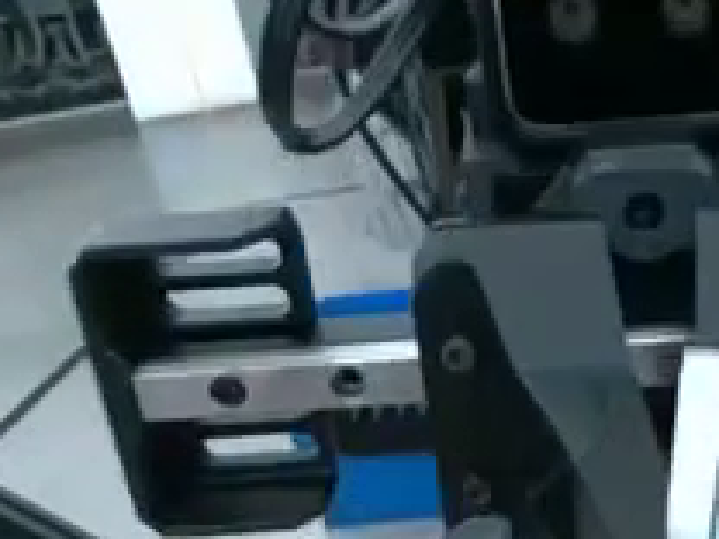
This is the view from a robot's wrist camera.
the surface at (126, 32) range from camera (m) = 6.23
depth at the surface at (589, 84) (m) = 0.19
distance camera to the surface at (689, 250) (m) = 0.18
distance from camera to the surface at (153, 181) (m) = 5.63
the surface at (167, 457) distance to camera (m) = 0.21
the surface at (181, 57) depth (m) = 6.24
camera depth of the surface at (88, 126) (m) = 6.83
